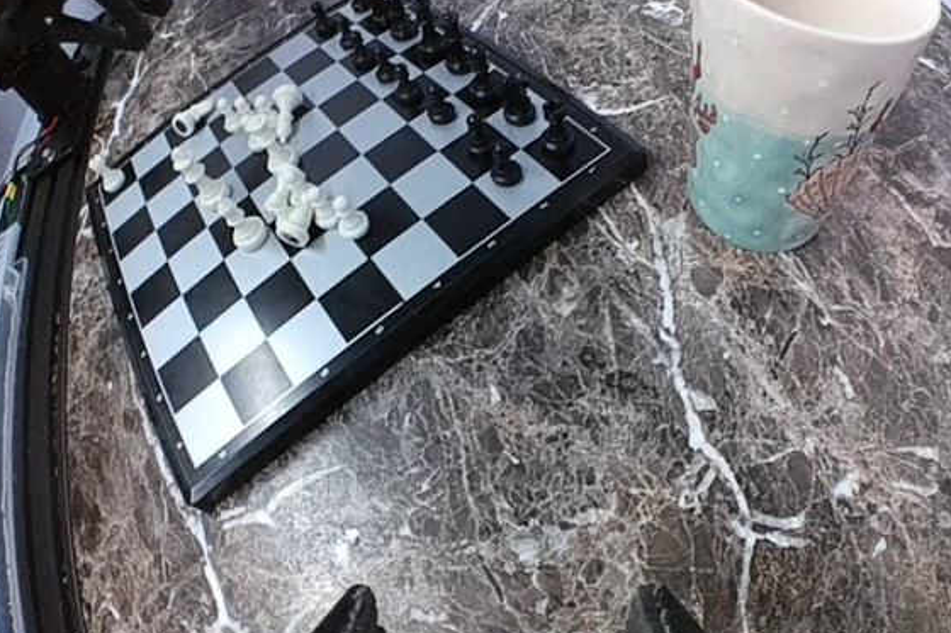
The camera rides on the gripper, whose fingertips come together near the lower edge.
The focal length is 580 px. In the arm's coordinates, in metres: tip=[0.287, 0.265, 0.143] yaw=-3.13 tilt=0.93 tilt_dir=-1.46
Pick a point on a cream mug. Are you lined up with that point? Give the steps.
Cream mug: at (827, 16)
Spot straight below the gripper: (551, 603)
Offset right in the picture ≈ 0.133 m
Offset up in the picture ≈ 0.205 m
Picture right, in the arm's axes = (cos(yaw), sin(yaw)) = (cos(-3.13), sin(-3.13)) = (-1.000, -0.012)
Picture up, in the arm's axes = (-sin(yaw), cos(yaw)) = (0.012, -1.000)
Move = offset right × picture right + offset up × picture up = 0.133 × (-1.000, -0.012) + 0.205 × (0.012, -1.000) = (-0.131, -0.207) m
New position = tip + move = (0.287, 0.265) + (-0.131, -0.207) = (0.156, 0.058) m
Length of the move = √((-0.131)² + (-0.207)²) = 0.245 m
Lined up (within 0.02 m)? 0.245 ≥ 0.02, so no
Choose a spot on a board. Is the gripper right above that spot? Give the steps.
Board: at (250, 343)
Spot straight below the gripper: (551, 603)
Offset right in the picture ≈ -0.142 m
Offset up in the picture ≈ 0.116 m
Picture right, in the arm's axes = (cos(yaw), sin(yaw)) = (cos(-3.13), sin(-3.13)) = (-1.000, -0.012)
Picture up, in the arm's axes = (-sin(yaw), cos(yaw)) = (0.012, -1.000)
Move = offset right × picture right + offset up × picture up = -0.142 × (-1.000, -0.012) + 0.116 × (0.012, -1.000) = (0.143, -0.114) m
New position = tip + move = (0.287, 0.265) + (0.143, -0.114) = (0.430, 0.151) m
Length of the move = √(0.143² + (-0.114)²) = 0.183 m
Lined up (within 0.02 m)? 0.183 ≥ 0.02, so no
